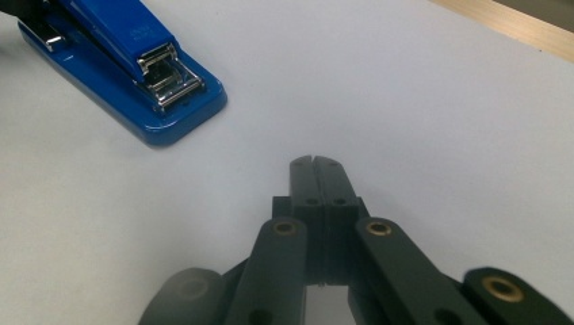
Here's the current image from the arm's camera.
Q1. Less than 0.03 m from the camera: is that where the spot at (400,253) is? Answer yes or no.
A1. no

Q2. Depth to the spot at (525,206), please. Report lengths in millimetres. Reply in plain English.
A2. The spot at (525,206) lies at roughly 145 mm from the camera.

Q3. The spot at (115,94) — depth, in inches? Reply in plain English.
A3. The spot at (115,94) lies at roughly 5.7 in from the camera.

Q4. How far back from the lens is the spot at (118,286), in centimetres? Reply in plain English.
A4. The estimated depth of the spot at (118,286) from the camera is 11.0 cm.

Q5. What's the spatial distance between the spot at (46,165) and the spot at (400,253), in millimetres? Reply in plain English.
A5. The vector from the spot at (46,165) to the spot at (400,253) has a length of 152 mm.

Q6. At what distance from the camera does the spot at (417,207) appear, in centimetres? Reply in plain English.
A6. In this image, the depth of the spot at (417,207) is roughly 14.0 cm.

